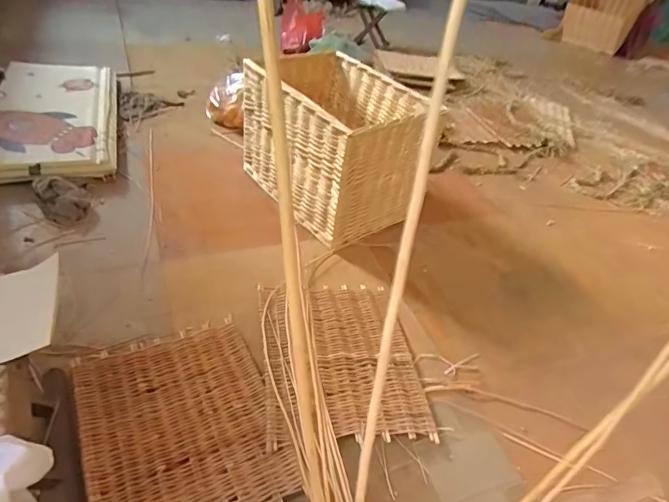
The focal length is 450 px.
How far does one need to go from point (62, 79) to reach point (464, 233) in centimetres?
147.1

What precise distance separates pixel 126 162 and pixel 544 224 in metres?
1.379

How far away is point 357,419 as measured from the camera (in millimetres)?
864

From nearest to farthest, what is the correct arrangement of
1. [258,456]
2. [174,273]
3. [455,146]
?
[258,456] → [174,273] → [455,146]

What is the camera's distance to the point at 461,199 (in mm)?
1546

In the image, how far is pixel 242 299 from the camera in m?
1.087

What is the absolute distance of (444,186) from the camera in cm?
157.2

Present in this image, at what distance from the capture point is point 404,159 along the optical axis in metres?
1.239

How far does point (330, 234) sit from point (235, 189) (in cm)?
45.9

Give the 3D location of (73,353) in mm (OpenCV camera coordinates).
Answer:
(-538, 210, 898)

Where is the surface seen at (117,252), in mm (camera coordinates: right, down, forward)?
(-550, 3, 1113)

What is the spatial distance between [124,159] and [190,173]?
0.211 m

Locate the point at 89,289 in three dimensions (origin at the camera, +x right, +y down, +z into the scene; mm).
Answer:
(-582, 92, 1041)

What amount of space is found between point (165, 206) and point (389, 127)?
80.4 cm

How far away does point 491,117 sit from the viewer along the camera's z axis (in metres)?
1.975

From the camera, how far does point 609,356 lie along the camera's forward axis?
111.7 cm

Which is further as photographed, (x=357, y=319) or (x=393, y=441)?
(x=357, y=319)

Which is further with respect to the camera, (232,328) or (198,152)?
(198,152)

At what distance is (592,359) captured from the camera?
1107mm

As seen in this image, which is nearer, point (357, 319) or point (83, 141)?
point (357, 319)

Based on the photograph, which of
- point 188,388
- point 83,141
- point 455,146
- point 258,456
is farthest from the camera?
point 455,146

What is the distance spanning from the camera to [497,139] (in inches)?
73.93

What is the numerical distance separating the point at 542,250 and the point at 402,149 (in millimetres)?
539
